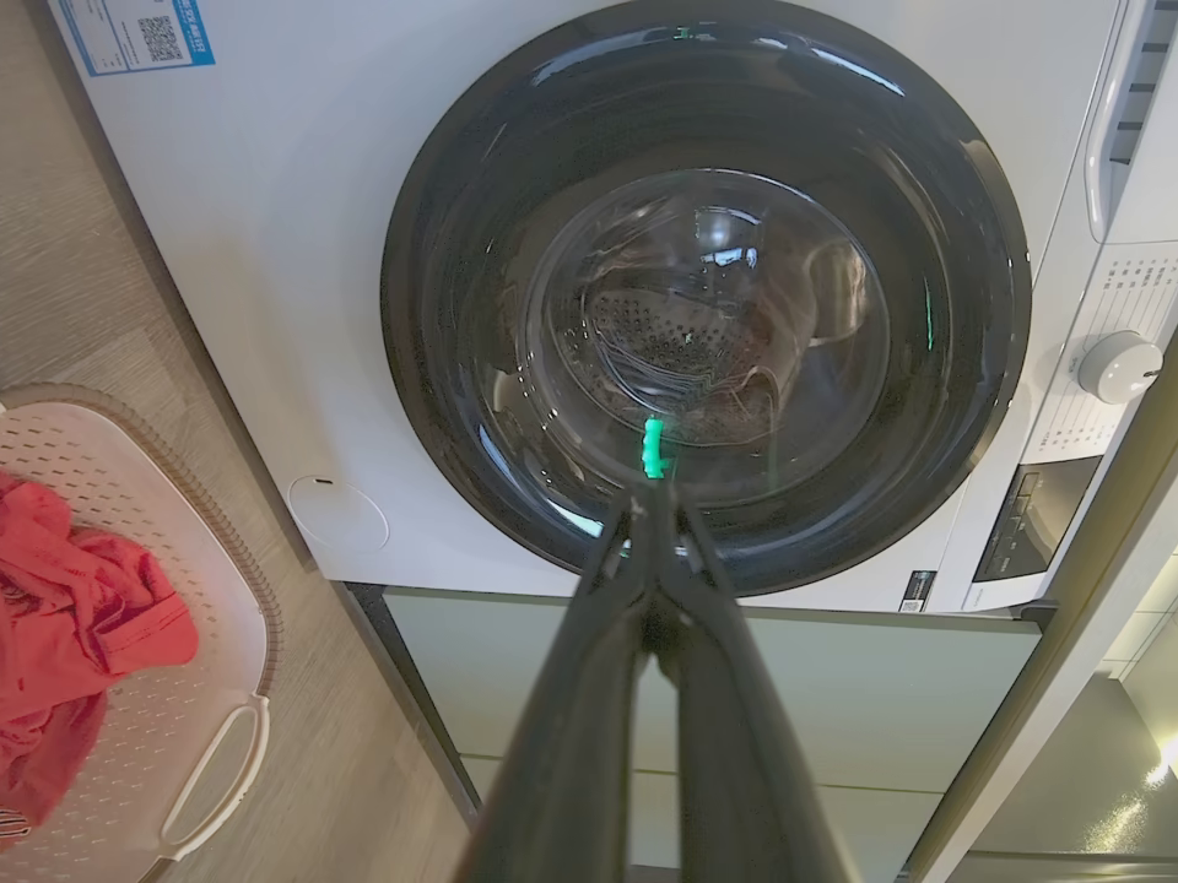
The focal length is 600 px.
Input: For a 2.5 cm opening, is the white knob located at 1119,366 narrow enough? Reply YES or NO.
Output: NO.
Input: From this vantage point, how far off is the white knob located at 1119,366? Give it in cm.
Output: I'd say 41.9 cm.
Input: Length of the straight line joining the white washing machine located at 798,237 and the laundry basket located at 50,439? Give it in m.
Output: That's roughly 0.486 m.
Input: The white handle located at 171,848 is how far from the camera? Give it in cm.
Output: 36.5 cm, roughly.
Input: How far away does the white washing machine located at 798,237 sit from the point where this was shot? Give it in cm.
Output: Roughly 42.6 cm.
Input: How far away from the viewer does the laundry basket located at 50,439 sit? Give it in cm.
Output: Depth: 33.7 cm.
